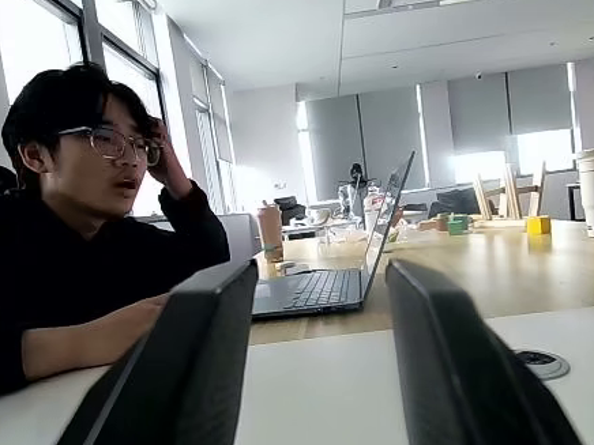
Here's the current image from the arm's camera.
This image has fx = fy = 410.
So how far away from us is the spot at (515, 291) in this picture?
528 mm
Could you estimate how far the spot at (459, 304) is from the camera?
70 mm
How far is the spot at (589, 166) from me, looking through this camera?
854 mm
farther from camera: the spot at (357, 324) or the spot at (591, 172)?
the spot at (591, 172)
